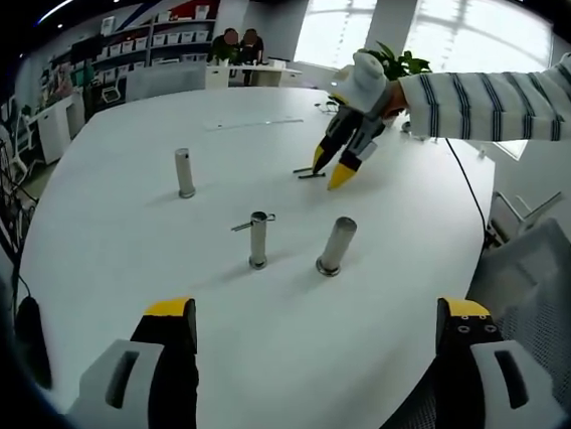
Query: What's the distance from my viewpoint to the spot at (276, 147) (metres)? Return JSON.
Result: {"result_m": 0.426}
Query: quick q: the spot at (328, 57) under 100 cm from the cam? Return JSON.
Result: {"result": false}
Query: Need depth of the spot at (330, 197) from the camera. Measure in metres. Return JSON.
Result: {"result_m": 0.316}
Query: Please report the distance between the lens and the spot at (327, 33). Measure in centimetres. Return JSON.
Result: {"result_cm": 259.4}
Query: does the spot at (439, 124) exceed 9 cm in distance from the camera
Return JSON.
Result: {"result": true}
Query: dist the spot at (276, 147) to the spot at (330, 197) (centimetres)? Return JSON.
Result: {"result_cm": 17.9}
